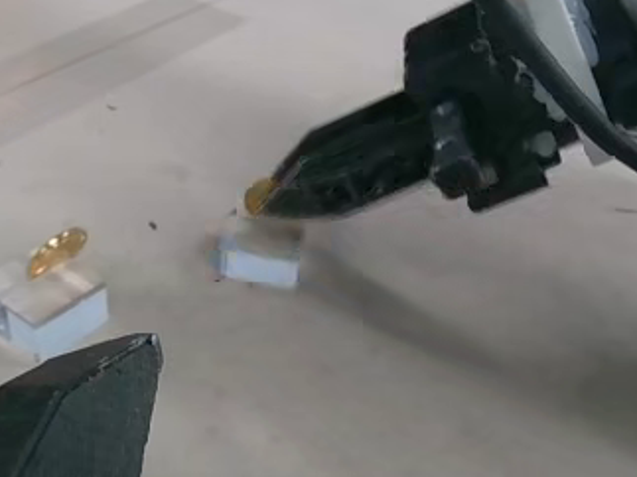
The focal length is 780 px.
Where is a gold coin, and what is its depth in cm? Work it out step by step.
Pixel: (68, 245)
Edge pixels: (28, 266), (85, 235)
Apparent size = sqrt((85 - 28)**2 + (266 - 235)**2) = 65 px
Actual size ~ 2.2 cm
Depth = focal length * actual size / apparent size = 780 * 2.2 / 65 = 26.4 cm
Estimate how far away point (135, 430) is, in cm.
9.1
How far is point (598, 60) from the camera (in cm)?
23.0
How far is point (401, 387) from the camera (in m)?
0.26
